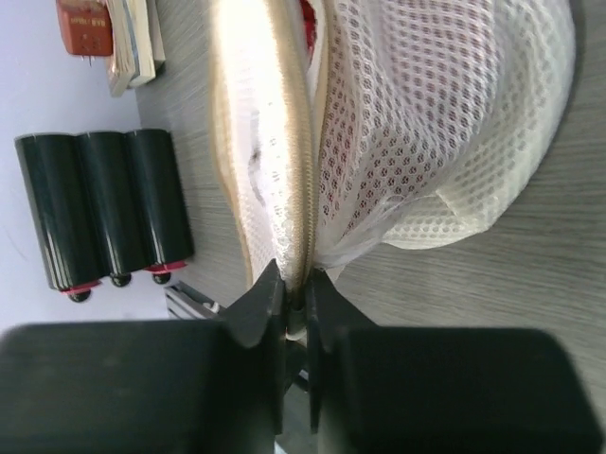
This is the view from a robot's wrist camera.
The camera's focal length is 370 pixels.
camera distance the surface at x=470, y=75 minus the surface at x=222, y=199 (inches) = -11.7
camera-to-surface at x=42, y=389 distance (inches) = 1.2
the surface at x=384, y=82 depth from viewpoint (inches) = 5.0
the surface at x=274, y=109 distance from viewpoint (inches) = 4.1
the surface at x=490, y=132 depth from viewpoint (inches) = 6.1
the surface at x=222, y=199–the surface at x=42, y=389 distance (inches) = 16.2
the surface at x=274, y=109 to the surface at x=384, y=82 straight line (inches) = 1.8
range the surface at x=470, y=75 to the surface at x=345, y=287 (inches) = 7.2
